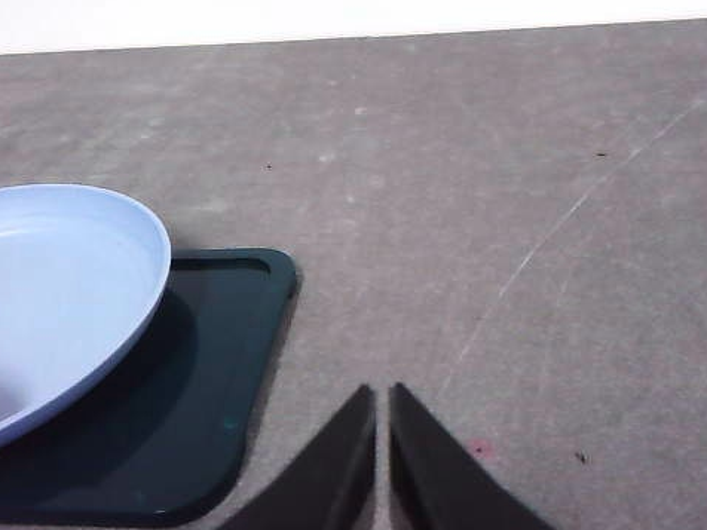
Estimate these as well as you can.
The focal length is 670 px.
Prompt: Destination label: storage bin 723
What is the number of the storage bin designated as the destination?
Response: Bin 723

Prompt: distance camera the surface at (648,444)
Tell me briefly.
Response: Seen from the camera, the surface at (648,444) lies at a depth of 25.1 cm.

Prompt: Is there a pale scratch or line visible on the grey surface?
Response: Yes, on the right side.

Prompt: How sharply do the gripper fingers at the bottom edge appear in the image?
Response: The gripper fingers appear blurry.

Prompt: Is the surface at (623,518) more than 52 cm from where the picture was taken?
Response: nope

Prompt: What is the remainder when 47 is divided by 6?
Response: The remainder is 5.

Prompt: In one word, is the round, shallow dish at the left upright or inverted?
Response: Upright

